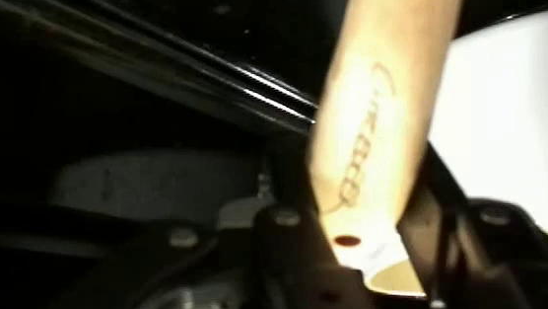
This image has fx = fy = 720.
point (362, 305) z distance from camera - 10 cm
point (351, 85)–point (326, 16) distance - 24 cm
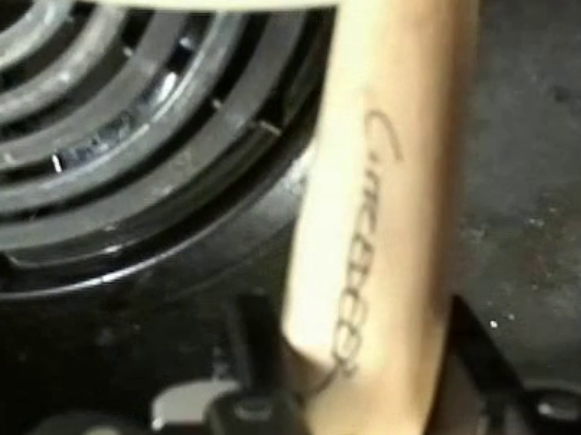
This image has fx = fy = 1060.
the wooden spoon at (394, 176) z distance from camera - 15 cm
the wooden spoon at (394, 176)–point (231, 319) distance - 3 cm
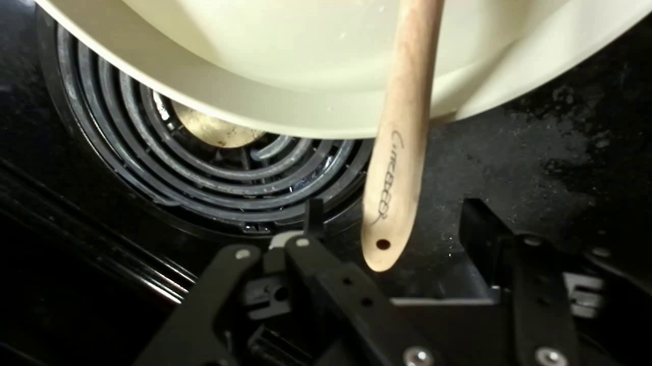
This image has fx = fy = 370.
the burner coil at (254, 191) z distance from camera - 25 cm
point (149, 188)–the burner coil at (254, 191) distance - 8 cm
